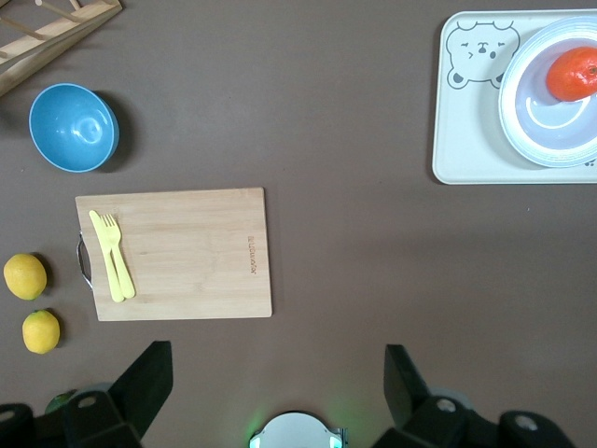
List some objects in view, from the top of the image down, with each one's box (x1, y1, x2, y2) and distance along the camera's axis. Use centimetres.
wooden dish rack: [0, 0, 122, 96]; 55.8 cm
white tray: [433, 9, 597, 184]; 60.6 cm
blue bowl: [29, 83, 119, 173]; 59.4 cm
wooden cutting board: [76, 188, 271, 321]; 64.6 cm
yellow knife: [89, 210, 124, 302]; 65.8 cm
yellow fork: [102, 214, 135, 299]; 63.4 cm
yellow lemon: [4, 254, 47, 301]; 62.8 cm
yellow lemon: [22, 310, 60, 354]; 65.9 cm

